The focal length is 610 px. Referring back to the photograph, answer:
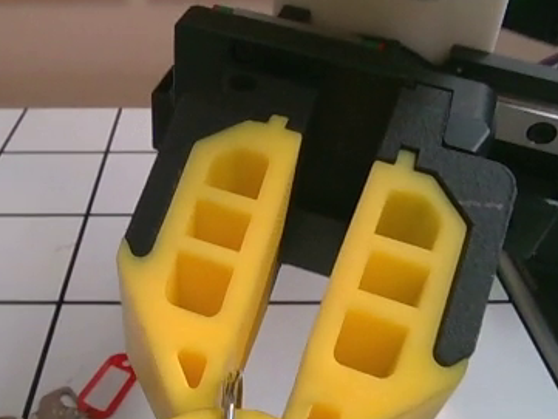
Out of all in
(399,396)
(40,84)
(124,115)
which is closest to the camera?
(399,396)

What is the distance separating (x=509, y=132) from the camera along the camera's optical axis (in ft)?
0.468

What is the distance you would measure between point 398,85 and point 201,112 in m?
0.041

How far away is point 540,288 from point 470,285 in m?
0.346

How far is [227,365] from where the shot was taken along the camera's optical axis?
102 millimetres

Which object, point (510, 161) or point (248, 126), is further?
point (510, 161)

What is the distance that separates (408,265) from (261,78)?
51 mm

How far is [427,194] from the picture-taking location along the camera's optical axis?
116 mm

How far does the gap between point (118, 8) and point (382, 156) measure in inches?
22.97

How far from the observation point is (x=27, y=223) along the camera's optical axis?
463 millimetres

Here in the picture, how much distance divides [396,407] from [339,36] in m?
0.079

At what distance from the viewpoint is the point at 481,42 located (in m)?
0.141

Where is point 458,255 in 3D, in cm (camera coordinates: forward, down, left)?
(11.2, 0.8, -3.2)

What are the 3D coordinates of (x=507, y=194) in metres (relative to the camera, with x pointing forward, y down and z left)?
(0.117, -0.003, -0.042)

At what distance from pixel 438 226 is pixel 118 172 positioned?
17.73 inches

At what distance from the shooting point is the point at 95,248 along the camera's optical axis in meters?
0.442

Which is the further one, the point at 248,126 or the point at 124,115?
the point at 124,115

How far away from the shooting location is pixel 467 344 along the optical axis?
10.4cm

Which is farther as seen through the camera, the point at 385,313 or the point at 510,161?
the point at 510,161

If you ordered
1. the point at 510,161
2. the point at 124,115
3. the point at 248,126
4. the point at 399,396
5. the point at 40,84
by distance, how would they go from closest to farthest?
the point at 399,396 < the point at 248,126 < the point at 510,161 < the point at 124,115 < the point at 40,84

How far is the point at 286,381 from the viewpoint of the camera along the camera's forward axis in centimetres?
35.4

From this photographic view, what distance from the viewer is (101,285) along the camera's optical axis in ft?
1.344

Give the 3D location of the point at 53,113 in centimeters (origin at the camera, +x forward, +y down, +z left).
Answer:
(61.8, -10.0, 23.5)
